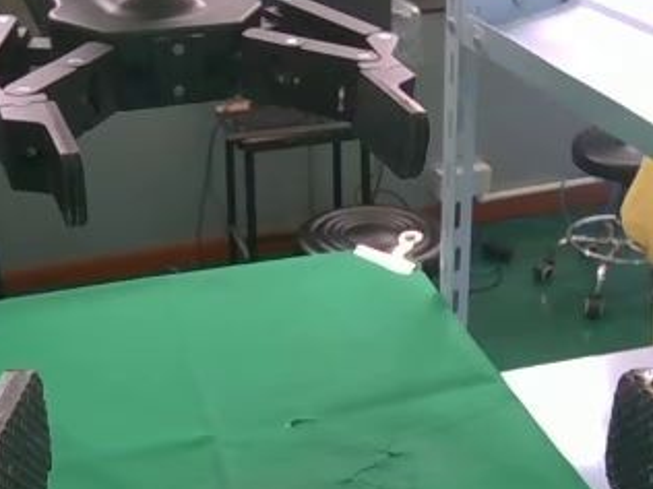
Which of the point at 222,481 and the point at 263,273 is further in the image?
the point at 263,273

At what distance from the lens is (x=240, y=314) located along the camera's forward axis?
0.884 m

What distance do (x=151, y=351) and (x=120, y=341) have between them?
0.038 metres

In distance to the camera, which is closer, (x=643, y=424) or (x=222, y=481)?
(x=643, y=424)

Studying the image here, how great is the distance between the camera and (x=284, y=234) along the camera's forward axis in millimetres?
2818

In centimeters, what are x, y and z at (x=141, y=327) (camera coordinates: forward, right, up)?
(87.4, -18.2, -8.2)

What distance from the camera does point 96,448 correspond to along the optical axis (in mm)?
705

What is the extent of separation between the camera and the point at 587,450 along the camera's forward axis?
84.2cm

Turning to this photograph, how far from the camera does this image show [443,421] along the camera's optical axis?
725 mm

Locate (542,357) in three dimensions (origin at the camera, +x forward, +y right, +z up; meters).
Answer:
(2.418, 0.572, -0.306)

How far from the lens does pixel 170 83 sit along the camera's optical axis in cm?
33.2

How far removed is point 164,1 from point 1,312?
0.654m

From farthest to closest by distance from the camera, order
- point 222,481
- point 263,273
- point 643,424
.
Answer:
1. point 263,273
2. point 222,481
3. point 643,424

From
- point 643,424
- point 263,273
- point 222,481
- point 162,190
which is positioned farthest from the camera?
point 162,190

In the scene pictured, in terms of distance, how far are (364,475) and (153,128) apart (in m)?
2.085

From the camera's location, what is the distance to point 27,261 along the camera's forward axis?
2.724 metres

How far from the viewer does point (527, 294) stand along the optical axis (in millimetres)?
2703

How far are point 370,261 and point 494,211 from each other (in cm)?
215.6

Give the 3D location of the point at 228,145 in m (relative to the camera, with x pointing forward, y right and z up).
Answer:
(2.557, -0.278, 0.272)

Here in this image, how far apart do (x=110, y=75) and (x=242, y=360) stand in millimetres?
523

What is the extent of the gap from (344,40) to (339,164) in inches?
91.87

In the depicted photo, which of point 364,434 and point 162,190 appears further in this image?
point 162,190

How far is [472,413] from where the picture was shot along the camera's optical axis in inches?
28.82
